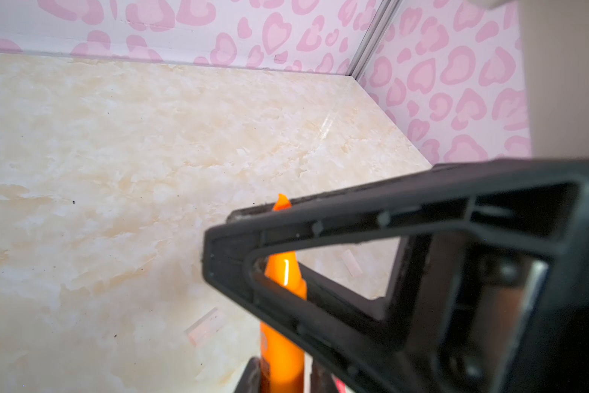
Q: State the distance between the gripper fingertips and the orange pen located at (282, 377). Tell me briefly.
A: roughly 10 millimetres
